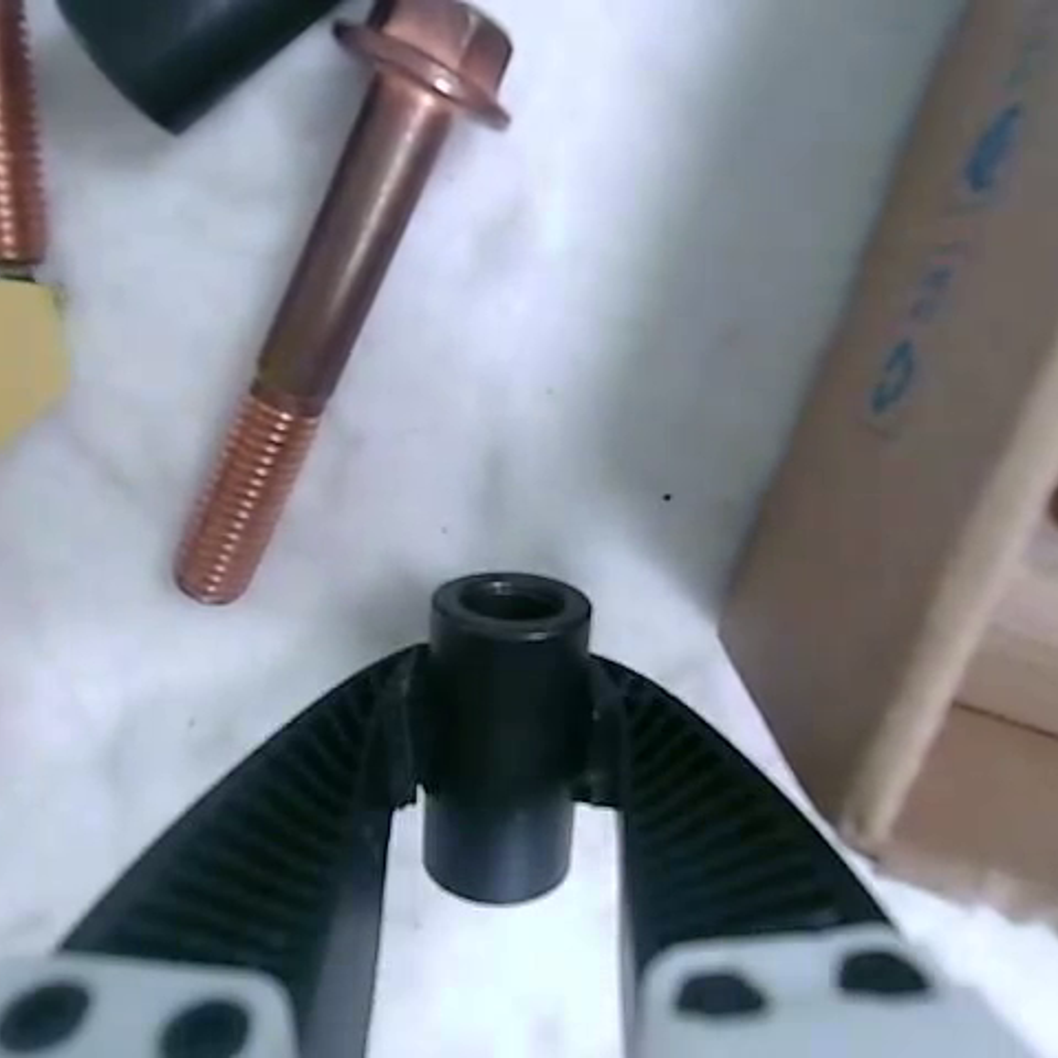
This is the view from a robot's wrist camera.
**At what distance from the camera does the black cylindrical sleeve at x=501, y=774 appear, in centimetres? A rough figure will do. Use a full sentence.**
Relative to the camera, the black cylindrical sleeve at x=501, y=774 sits at a depth of 12 centimetres.

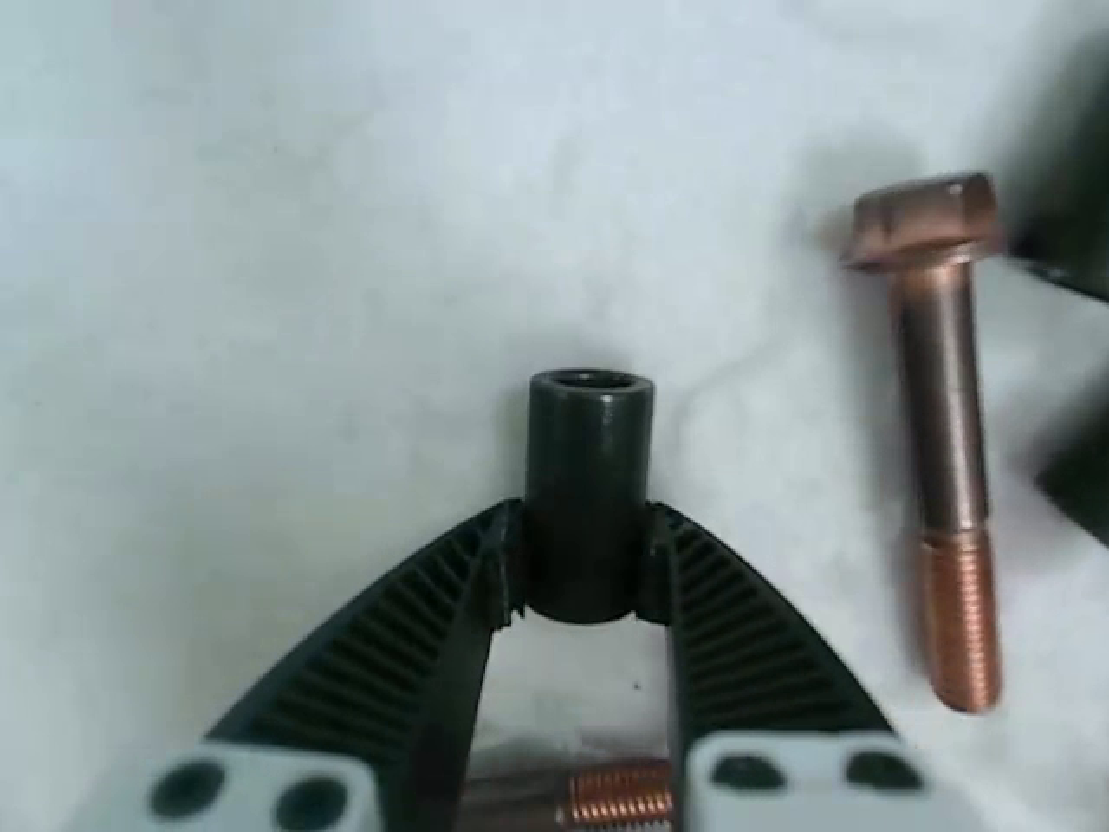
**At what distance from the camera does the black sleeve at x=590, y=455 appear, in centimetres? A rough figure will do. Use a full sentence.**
Relative to the camera, the black sleeve at x=590, y=455 sits at a depth of 12 centimetres.

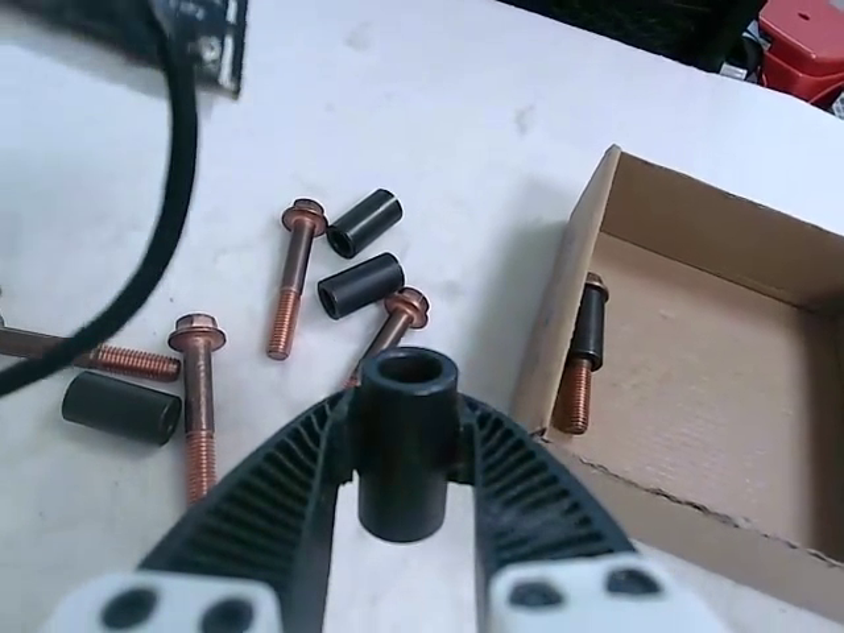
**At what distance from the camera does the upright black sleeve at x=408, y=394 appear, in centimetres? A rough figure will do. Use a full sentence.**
Relative to the camera, the upright black sleeve at x=408, y=394 sits at a depth of 12 centimetres.

